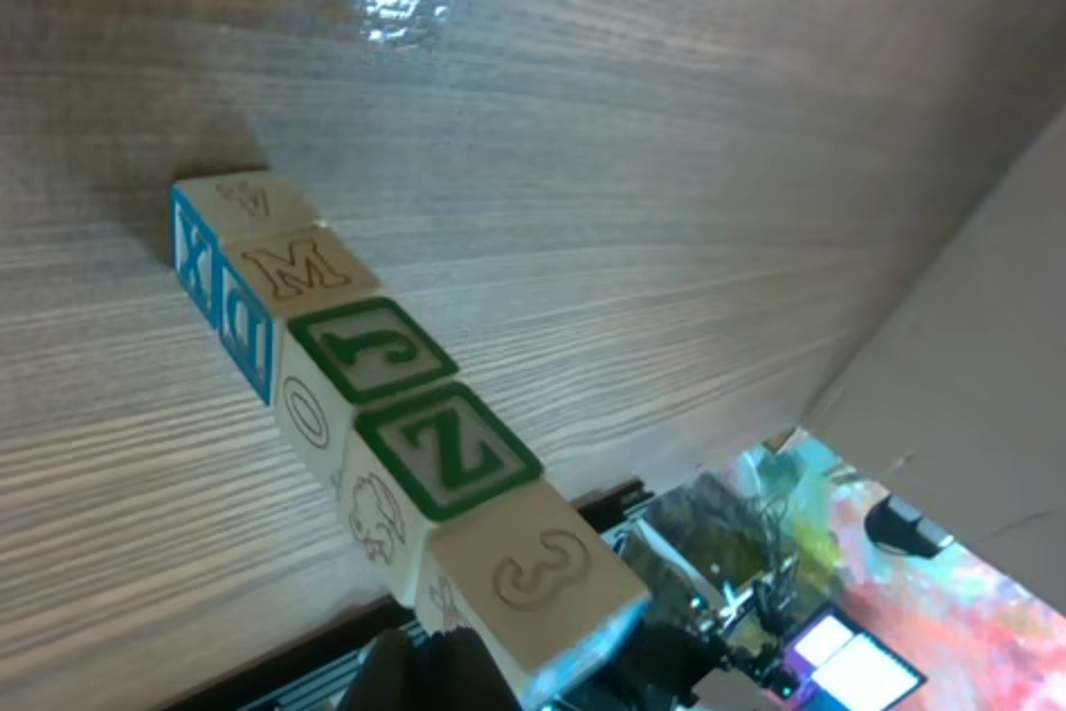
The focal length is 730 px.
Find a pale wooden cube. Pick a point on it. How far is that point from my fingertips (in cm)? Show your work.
Where the fingertips would meet: pixel (425, 665), depth: about 9.5 cm
Pale wooden cube: pixel (525, 581), depth: about 13.1 cm
Ahead = object depth - fingertip depth = 13.1 - 9.5 = 3.6 cm
Right of the fingertips: about 1.7 cm
Down from the fingertips: about -0.2 cm
Distance = sqrt(ahead^2 + right^2 + down^2) = sqrt(3.6^2 + 1.7^2 + (-0.2)^2) = 4.0 cm
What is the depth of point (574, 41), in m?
0.242
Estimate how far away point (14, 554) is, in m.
0.244
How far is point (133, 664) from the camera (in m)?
0.336
